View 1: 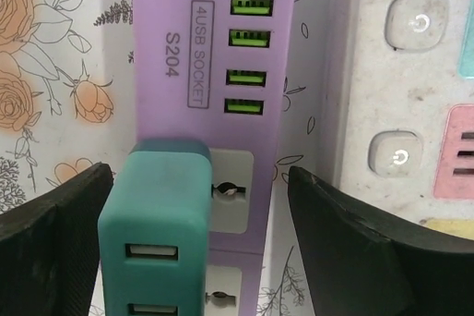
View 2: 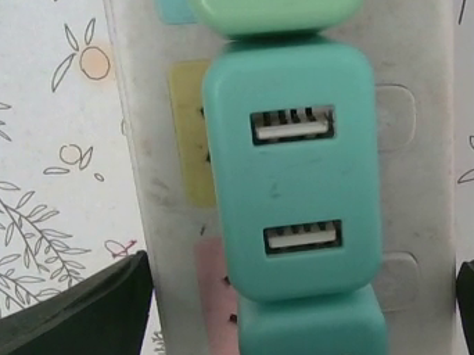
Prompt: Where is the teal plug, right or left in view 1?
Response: left

